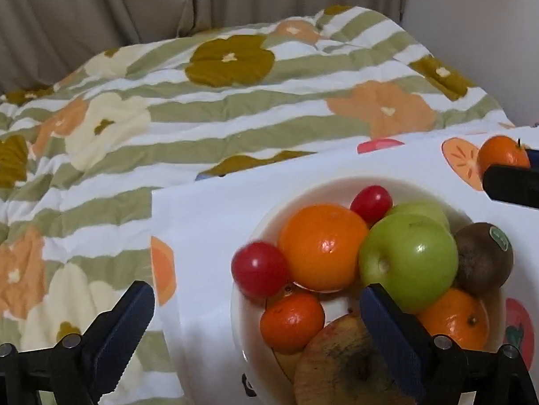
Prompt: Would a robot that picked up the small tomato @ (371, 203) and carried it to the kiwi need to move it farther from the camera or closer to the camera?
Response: closer

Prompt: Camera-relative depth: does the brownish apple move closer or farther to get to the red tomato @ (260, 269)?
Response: farther

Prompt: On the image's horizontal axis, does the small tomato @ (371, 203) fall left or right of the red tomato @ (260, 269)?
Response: right

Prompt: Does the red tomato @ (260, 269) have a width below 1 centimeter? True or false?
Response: false

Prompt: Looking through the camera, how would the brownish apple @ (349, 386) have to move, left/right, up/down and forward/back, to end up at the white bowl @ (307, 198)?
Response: left by 0.5 centimeters, then up by 8.5 centimeters, then forward by 9.7 centimeters

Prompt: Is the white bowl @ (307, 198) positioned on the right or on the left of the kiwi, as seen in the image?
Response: left

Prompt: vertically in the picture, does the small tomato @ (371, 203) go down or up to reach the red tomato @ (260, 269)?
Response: down

